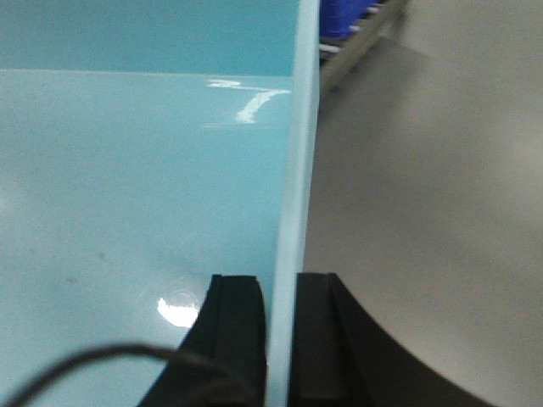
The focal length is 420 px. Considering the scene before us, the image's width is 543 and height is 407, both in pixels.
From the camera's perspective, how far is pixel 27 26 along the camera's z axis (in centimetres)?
20.5

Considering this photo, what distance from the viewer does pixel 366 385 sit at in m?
0.066

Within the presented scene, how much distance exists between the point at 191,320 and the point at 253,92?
0.111 m

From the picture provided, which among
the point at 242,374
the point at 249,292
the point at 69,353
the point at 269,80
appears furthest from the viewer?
the point at 269,80

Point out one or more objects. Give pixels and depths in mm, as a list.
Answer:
- bin [128,170]: 203 mm

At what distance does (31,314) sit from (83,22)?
0.134 metres

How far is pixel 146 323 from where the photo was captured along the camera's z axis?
0.176 m

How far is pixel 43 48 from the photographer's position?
211 millimetres

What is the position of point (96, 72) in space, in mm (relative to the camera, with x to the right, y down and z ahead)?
(-90, -60, 218)

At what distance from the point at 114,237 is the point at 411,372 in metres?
0.154

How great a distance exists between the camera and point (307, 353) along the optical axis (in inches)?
3.25

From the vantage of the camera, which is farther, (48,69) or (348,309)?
(48,69)

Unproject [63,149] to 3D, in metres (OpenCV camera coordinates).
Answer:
(-0.102, -0.020, 0.207)

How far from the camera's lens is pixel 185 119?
8.15 inches

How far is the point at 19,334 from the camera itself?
0.589 ft

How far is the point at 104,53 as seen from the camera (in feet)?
0.685

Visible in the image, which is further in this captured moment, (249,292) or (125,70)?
(125,70)
